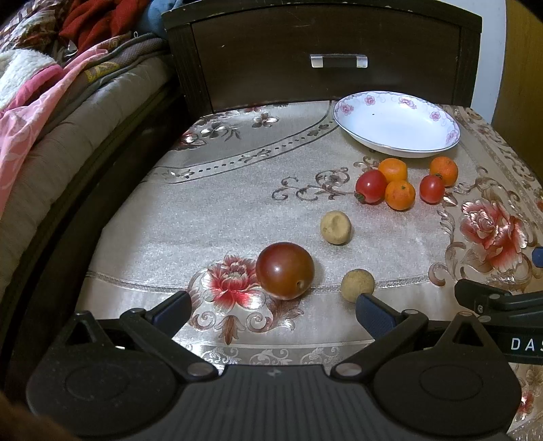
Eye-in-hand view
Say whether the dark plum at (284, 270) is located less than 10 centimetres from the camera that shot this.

No

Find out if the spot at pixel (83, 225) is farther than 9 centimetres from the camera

Yes

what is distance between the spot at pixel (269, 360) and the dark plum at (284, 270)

Roughly 6.5 centimetres

